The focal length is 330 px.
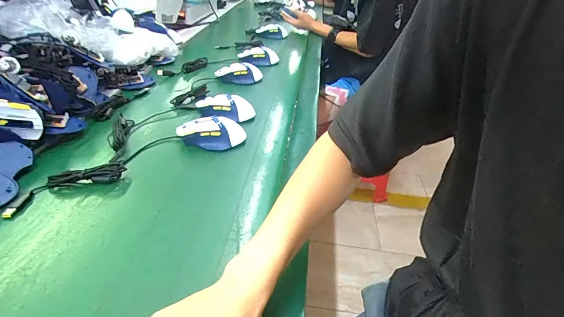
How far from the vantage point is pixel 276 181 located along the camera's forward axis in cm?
52.7

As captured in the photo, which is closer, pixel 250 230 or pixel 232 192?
pixel 250 230

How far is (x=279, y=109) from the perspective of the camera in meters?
0.734

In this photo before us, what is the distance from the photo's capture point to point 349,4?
3.823 ft

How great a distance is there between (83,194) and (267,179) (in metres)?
0.267

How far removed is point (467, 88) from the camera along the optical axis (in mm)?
260

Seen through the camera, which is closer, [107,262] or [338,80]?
[107,262]

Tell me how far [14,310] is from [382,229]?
1352 millimetres

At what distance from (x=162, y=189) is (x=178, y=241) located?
11.3 cm

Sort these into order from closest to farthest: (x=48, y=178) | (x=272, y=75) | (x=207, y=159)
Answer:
(x=48, y=178), (x=207, y=159), (x=272, y=75)

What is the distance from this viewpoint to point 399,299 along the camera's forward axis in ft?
1.309

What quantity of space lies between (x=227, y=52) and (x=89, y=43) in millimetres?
422

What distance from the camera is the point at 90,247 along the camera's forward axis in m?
0.389

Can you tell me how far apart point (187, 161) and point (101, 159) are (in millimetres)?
140

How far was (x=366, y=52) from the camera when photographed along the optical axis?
118.9 cm

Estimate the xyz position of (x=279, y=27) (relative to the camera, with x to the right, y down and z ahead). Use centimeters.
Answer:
(-0.9, -49.7, 123.5)

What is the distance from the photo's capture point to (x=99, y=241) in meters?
0.397

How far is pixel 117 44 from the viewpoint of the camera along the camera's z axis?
2.539ft

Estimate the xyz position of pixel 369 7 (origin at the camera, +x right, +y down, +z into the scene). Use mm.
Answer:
(289, -497, 1074)

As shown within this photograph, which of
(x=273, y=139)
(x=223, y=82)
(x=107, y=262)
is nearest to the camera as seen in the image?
(x=107, y=262)

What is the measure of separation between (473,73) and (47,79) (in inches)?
25.01

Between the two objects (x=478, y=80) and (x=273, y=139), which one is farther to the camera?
(x=273, y=139)

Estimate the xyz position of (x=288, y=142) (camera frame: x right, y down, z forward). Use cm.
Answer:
(1.2, -3.1, 62.2)
